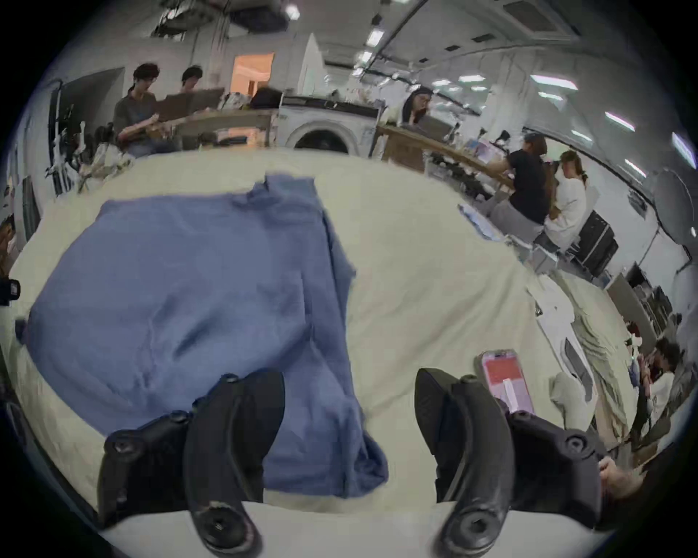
Who's farther from the camera here, the spot at (184, 193) or the spot at (337, 395)?
Answer: the spot at (184, 193)
Is it the case that the spot at (299, 269) is closer to the camera than the spot at (349, 376)? True or false?
Answer: false
Would you say the spot at (392, 441) or the spot at (291, 231) is farther from the camera?
Answer: the spot at (291, 231)
how far is it the spot at (392, 441) to the spot at (372, 99)
Answer: 1.564 m
Distance of the spot at (337, 395) relative to the spot at (184, 193)?
Answer: 0.502 m
I need the actual distance from the spot at (291, 231) to the spot at (349, 376), not the on-screen one.
Answer: 0.209 m
